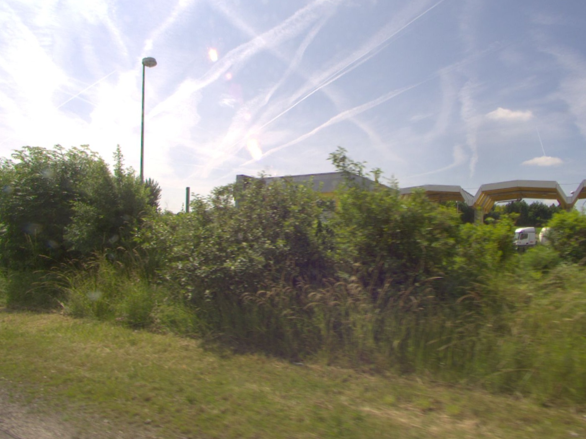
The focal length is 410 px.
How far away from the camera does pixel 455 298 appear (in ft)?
18.4

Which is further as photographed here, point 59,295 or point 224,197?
point 59,295

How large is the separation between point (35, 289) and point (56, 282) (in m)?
0.44

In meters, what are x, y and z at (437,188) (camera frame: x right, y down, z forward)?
(8.69, -1.80, 24.67)

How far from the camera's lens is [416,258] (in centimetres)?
623

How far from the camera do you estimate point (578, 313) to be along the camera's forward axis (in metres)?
4.65

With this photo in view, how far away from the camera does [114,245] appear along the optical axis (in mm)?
9344

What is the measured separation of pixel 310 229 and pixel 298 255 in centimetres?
51

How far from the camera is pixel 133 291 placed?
7747mm

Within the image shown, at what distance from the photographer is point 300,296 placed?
6761 mm

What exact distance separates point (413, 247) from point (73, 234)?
7.50 m

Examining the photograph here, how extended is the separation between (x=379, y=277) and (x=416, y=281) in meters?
0.60

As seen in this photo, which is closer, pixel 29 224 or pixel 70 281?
pixel 70 281

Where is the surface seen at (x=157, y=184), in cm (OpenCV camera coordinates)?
(-1829, -450, 5632)

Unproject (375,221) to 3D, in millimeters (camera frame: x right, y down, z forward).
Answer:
(1185, 26, 5835)

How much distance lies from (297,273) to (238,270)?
1022 millimetres

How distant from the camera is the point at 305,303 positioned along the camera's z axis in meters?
6.46

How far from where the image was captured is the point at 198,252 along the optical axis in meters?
6.35

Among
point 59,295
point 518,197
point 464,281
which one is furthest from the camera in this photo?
point 518,197

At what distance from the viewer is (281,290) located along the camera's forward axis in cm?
584

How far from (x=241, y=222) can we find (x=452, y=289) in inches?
137

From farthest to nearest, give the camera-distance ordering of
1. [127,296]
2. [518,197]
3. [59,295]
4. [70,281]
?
[518,197] > [70,281] > [59,295] > [127,296]

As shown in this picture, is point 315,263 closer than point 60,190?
Yes
